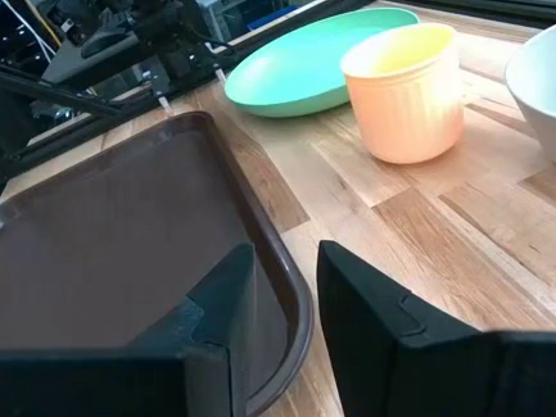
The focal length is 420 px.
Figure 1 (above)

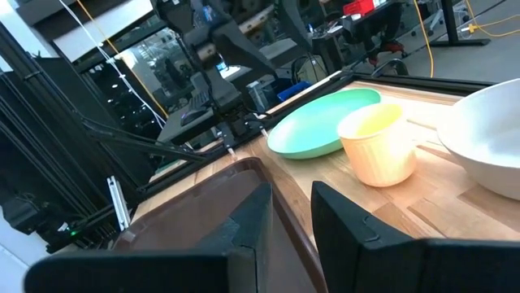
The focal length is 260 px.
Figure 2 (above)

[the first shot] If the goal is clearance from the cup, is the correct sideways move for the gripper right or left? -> left
